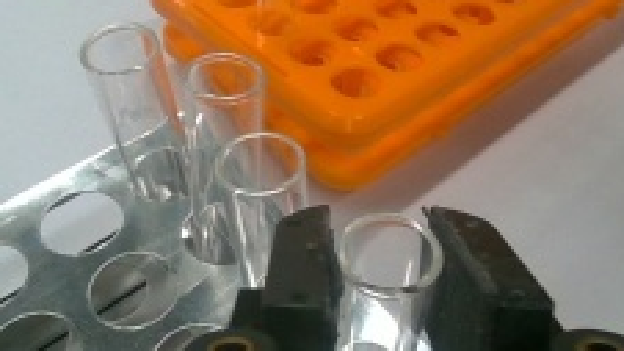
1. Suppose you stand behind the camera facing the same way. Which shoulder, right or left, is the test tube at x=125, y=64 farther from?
right
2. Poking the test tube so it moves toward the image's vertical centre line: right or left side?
left
